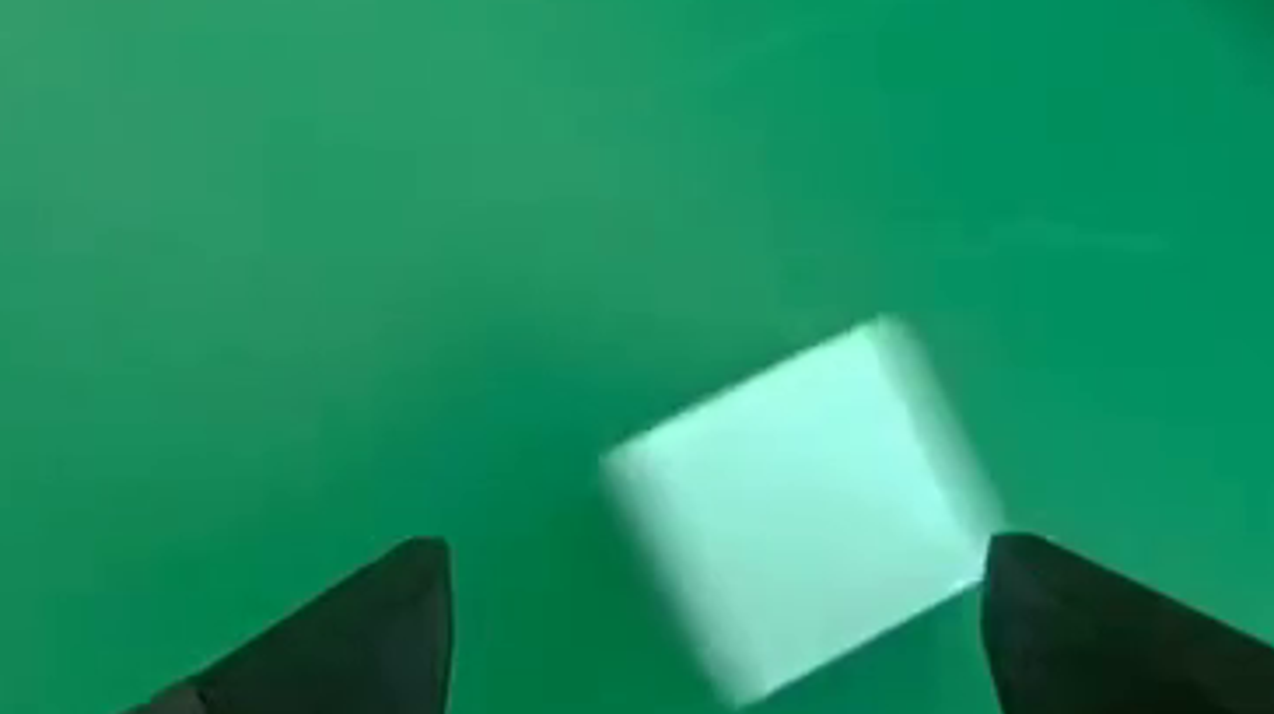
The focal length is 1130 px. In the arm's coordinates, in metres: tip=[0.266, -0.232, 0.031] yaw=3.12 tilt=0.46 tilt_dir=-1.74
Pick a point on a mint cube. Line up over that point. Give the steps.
Mint cube: pixel (803, 509)
Where the gripper would land: (704, 573)
Error right in the picture ≈ 0.011 m
Error up in the picture ≈ 0.006 m
Picture right, in the arm's axes = (cos(yaw), sin(yaw)) = (cos(3.12), sin(3.12)) = (-1.000, 0.022)
Picture up, in the arm's axes = (-sin(yaw), cos(yaw)) = (-0.022, -1.000)
Move = error right × picture right + error up × picture up = 0.011 × (-1.000, 0.022) + 0.006 × (-0.022, -1.000) = (-0.011, -0.006) m
Goal = tip + move = (0.266, -0.232) + (-0.011, -0.006) = (0.255, -0.238) m
Length of the move = √((-0.011)² + (-0.006)²) = 0.013 m
Already lined up (within 0.02 m)? 0.013 < 0.02, so yes
